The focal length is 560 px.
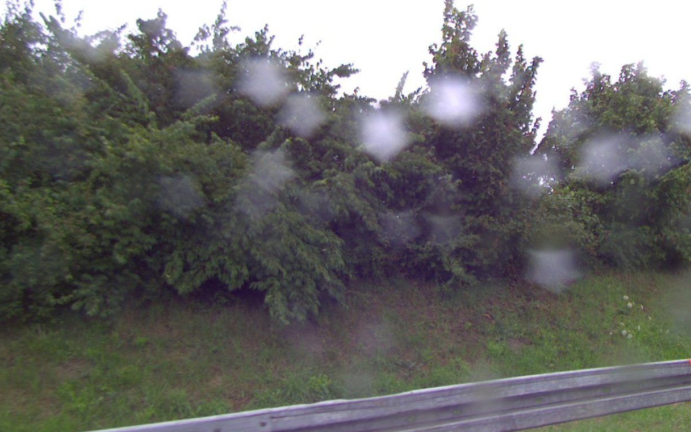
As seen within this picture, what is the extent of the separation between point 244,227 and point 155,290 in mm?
1366

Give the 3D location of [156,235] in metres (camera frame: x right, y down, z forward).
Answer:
(-2.18, 0.23, 6.72)

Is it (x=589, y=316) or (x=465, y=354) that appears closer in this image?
(x=465, y=354)

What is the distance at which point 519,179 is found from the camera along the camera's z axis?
9.07 metres

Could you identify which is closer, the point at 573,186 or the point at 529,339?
the point at 529,339

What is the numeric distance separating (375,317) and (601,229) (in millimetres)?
5930

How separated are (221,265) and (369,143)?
2.68 metres

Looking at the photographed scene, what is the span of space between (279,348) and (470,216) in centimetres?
352

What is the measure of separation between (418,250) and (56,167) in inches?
184

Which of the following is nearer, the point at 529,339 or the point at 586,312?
the point at 529,339

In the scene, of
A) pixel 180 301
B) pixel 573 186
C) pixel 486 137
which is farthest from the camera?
pixel 573 186

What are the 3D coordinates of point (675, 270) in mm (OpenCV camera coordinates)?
(7378, 1150, 11894)

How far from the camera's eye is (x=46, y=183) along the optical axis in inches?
250

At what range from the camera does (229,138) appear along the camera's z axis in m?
7.35

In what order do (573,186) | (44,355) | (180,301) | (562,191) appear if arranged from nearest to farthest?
(44,355) < (180,301) < (562,191) < (573,186)

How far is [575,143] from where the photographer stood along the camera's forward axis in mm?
11815

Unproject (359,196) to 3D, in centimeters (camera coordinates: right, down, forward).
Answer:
(19, -24, 740)

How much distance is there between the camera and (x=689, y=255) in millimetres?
12656

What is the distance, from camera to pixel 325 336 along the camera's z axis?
22.4 feet

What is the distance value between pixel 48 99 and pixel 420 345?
196 inches

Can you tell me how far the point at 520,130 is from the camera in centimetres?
885

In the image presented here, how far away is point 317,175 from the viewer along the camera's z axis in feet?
27.1

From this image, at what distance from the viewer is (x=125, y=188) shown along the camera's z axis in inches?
253
